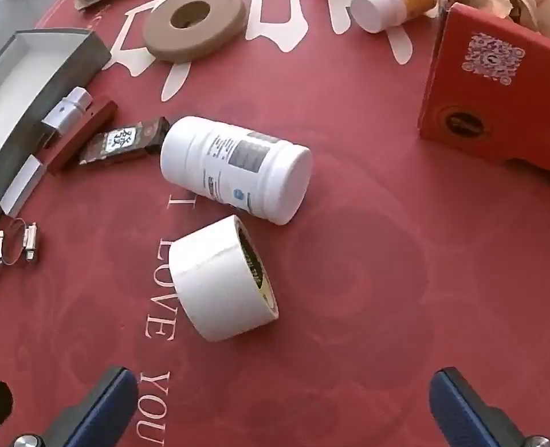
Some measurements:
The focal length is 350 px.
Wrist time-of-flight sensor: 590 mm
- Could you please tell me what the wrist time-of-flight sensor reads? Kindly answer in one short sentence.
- The wrist time-of-flight sensor reads 590 mm.
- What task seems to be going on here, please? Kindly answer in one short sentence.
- The gripper seems to be approaching small items on a red surface, perhaps to pick one up.
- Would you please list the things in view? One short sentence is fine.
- In view are a white tape roll, a white bottle, a tan tape roll, a red box, a grey tray, a metal hose clamp, part of an orange and white bottle, some small items by the tray, and the gripper's fingers on a red surface with white lettering.
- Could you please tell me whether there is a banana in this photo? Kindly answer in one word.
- No
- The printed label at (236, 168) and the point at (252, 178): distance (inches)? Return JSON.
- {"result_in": 0.4}
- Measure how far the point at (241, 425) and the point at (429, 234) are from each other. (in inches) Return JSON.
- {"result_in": 5.2}
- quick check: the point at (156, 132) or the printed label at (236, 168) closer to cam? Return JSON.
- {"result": "printed label at (236, 168)"}
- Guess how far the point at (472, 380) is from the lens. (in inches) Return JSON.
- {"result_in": 5.3}
